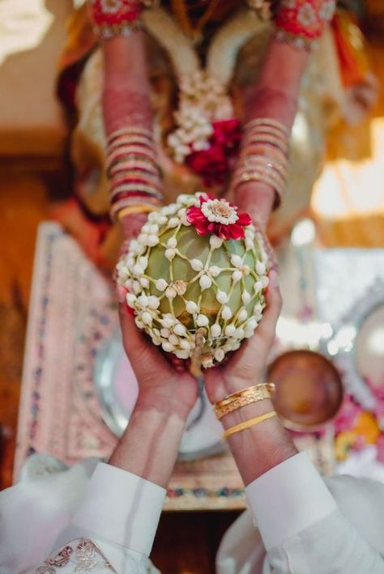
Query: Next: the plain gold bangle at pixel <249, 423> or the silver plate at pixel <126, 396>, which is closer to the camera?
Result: the plain gold bangle
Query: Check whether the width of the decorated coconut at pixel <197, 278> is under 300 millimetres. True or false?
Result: true
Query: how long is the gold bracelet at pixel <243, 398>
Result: 64 millimetres
